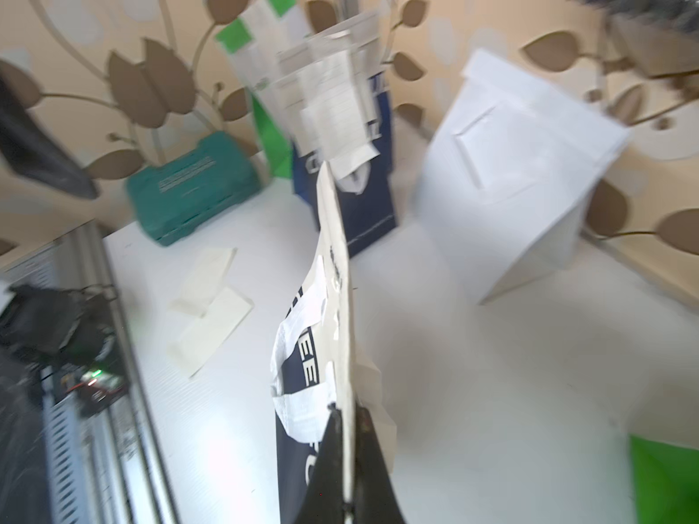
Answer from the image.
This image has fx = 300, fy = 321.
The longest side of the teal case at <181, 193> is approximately 245 mm.
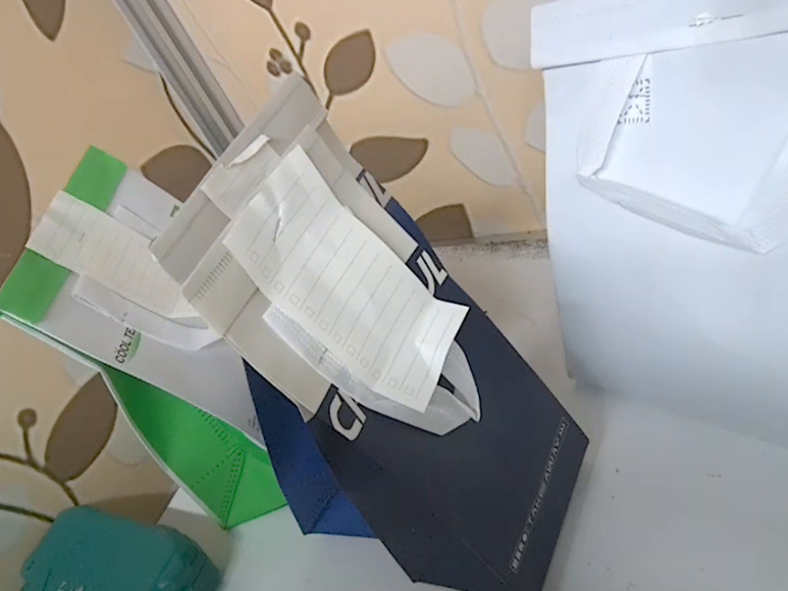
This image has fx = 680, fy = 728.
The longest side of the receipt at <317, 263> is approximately 137 mm.
